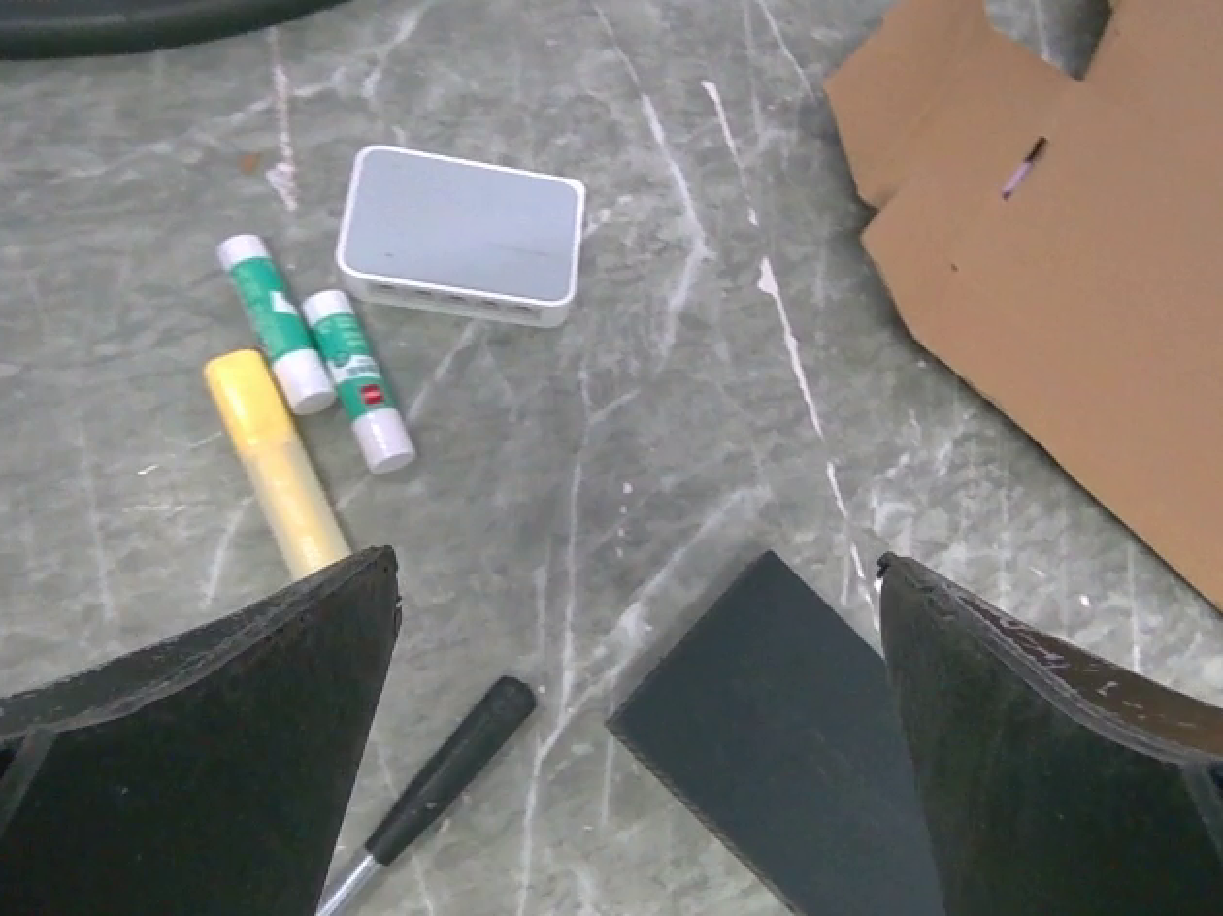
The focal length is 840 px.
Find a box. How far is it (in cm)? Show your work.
Position in the image: (457, 228)
Edge pixels: (343, 218), (577, 253)
Size in the image = √((577 - 343)² + (253 - 218)²) = 237 px
Actual size ≈ 10.4 cm
Distance from the camera = focal length · actual size / size in the image = 840 · 10.4 / 237 = 36.9 cm
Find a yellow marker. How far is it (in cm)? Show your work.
Position in the image: (257, 418)
Edge pixels: (247, 473), (303, 447)
Size in the image = √((303 - 247)² + (473 - 447)²) = 62 px
Actual size ≈ 2.4 cm
Distance from the camera = focal length · actual size / size in the image = 840 · 2.4 / 62 = 32.5 cm
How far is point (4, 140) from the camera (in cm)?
36.5
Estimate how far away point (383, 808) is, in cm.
32.1
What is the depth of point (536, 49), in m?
0.45
